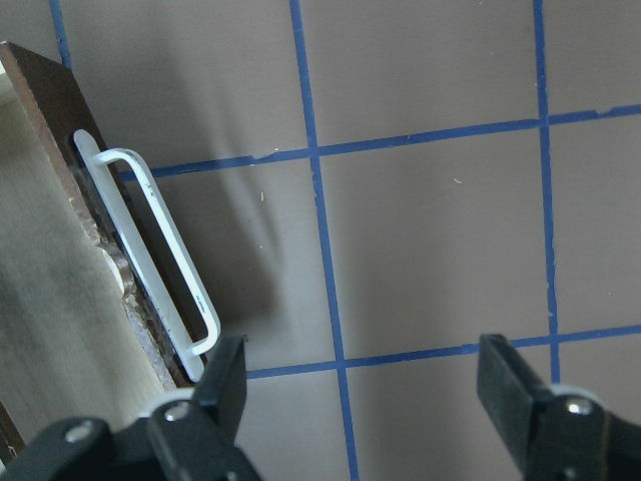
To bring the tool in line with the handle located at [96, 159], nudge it left.
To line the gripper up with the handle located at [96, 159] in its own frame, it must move 0.057m up.
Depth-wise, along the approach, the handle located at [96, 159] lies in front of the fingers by 0.183m.
